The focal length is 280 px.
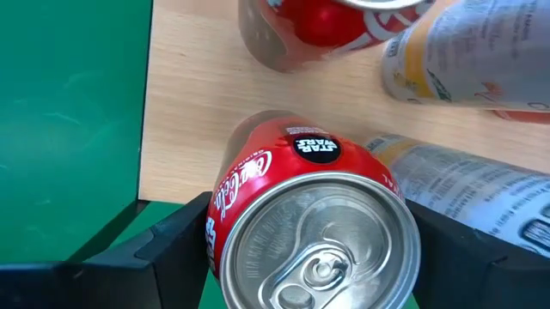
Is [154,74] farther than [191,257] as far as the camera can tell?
Yes

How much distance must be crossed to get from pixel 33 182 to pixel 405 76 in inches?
11.14

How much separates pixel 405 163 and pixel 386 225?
0.09 m

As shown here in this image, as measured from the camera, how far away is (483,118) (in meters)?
0.21

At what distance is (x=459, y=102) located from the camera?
14.0 cm

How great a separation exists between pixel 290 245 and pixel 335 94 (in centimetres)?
14.4

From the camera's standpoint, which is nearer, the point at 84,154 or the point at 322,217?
the point at 322,217

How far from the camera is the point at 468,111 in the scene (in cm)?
21.2

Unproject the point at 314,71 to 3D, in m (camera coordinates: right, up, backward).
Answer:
(0.025, 0.058, -0.189)

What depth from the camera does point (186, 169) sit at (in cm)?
19.0

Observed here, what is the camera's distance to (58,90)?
0.21 metres

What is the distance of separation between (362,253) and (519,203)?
0.204 feet

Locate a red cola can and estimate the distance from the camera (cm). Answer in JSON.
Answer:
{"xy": [314, 232], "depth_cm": 7.3}

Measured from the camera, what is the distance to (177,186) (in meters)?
0.19

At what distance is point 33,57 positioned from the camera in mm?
203

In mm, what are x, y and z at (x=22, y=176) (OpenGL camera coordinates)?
(-200, -15, -216)

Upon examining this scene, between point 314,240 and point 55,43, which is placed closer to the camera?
point 314,240

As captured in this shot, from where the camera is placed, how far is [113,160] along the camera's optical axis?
0.739 ft
